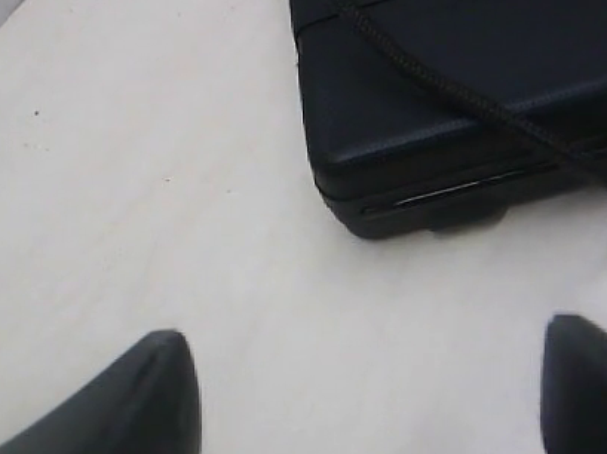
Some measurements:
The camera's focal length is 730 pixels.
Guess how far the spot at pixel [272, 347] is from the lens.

28.9 centimetres

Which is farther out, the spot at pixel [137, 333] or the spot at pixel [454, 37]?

the spot at pixel [137, 333]

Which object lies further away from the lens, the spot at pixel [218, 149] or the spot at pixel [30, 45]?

the spot at pixel [30, 45]

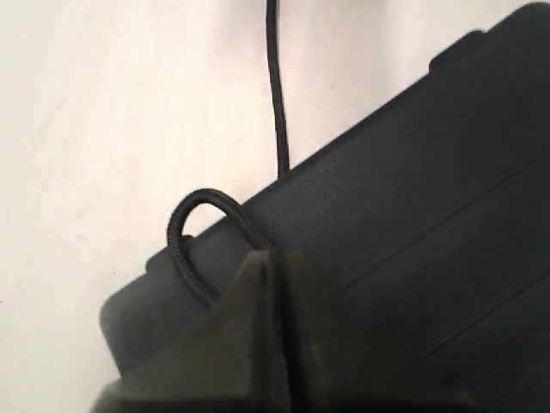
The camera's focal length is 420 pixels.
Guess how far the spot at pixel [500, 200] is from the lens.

17.1 centimetres

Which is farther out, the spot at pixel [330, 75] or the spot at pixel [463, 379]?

the spot at pixel [330, 75]

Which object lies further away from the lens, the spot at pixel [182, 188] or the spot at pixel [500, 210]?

the spot at pixel [182, 188]

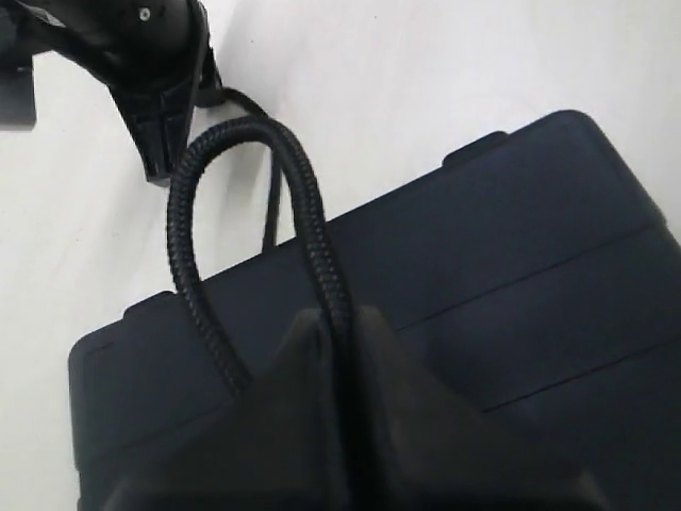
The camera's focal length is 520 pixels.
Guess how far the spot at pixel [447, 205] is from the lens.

20.9 centimetres

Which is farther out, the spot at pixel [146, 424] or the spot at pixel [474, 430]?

the spot at pixel [146, 424]

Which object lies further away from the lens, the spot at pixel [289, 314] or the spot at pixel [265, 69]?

the spot at pixel [265, 69]

